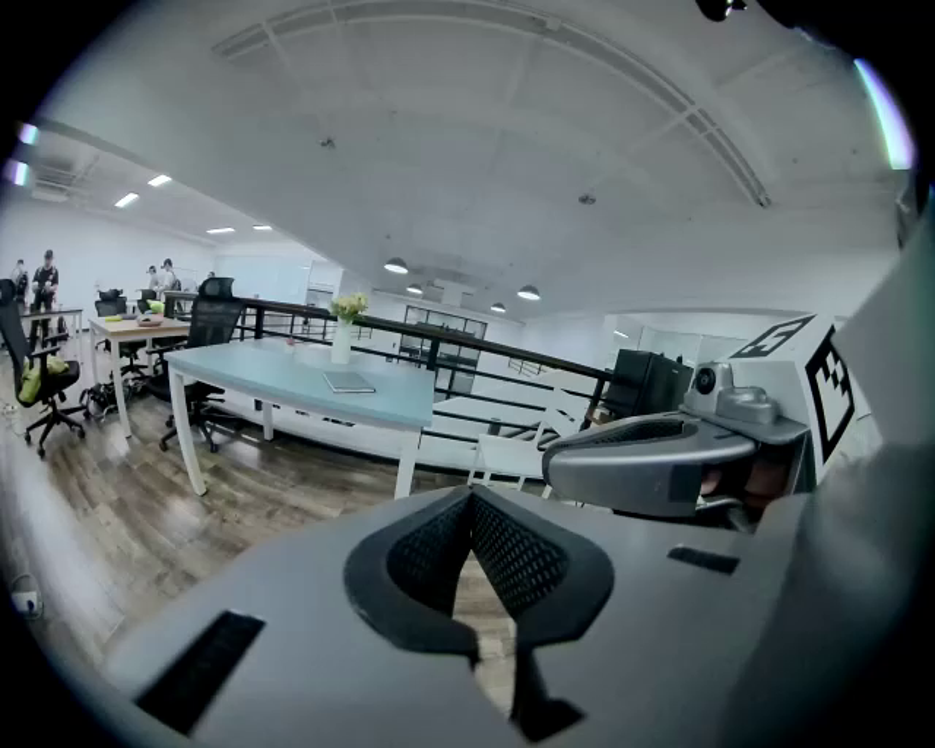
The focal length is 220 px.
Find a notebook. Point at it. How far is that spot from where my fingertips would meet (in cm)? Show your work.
Where the fingertips would meet: at (481, 478), depth ≈ 11.0 cm
Notebook: at (349, 383), depth ≈ 78.1 cm
Ahead = object depth − fingertip depth = 78.1 − 11.0 = 67.1 cm
Right of the fingertips ≈ -45.0 cm
Down from the fingertips ≈ -2.8 cm
Total distance = √(ahead² + right² + down²) = √(67.1² + (-45.0)² + (-2.8)²) = 80.8 cm
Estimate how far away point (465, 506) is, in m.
0.10
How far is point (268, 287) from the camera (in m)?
4.15
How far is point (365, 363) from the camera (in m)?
1.22
